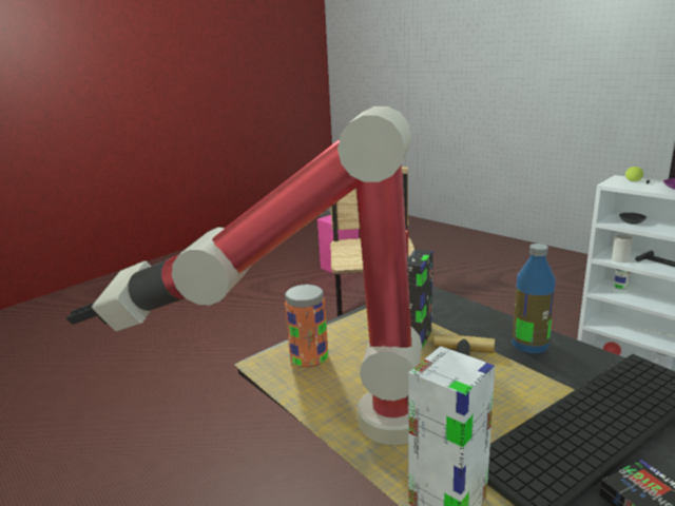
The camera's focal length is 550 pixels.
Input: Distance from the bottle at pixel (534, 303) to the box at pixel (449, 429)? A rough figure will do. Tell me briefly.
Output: Around 448mm, point to point.
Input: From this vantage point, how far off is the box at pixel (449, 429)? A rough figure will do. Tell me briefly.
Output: That's 620mm.
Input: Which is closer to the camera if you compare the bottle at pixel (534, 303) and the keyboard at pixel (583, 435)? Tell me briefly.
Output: The keyboard is in front.
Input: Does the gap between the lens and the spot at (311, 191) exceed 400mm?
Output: Yep
